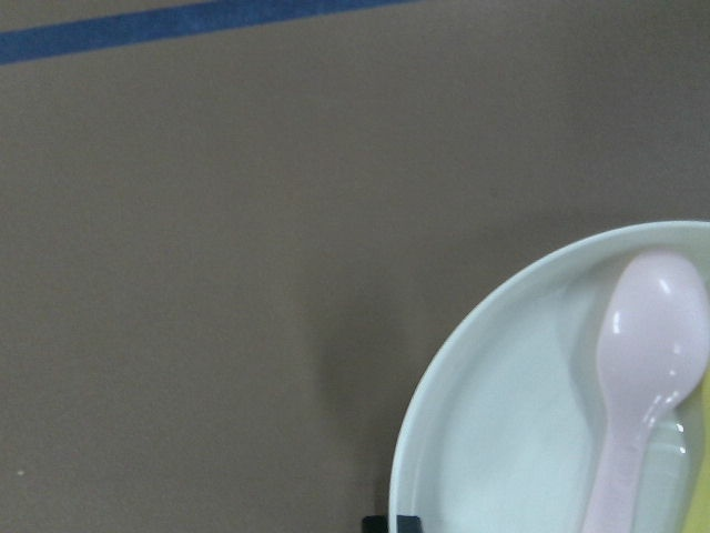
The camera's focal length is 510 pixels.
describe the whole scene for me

A white dish sits at the lower right, partly out of frame, with a pale pink spoon in it and something yellow at the right edge. The rest of the view is mostly bare brownish-grey surface. A dark blue strip runs across the top left.

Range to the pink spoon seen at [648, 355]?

About 0.154 metres.

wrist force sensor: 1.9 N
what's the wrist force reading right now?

1.9 N

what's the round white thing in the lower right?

It's a white dish, like a plate or shallow bowl, cut off by the edge of the frame.

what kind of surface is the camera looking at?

A plain, flat brownish-grey surface, mostly empty.

